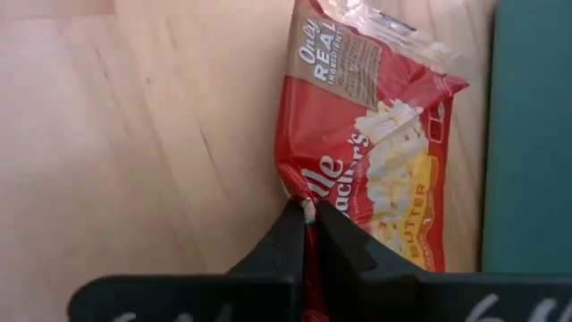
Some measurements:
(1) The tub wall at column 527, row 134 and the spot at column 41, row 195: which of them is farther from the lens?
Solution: The tub wall at column 527, row 134
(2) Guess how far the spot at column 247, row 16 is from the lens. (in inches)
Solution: 4 in
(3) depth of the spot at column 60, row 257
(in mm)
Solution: 81 mm
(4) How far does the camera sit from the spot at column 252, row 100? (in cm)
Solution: 11 cm
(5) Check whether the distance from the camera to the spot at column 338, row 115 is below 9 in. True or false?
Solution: True
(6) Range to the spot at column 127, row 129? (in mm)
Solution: 90 mm
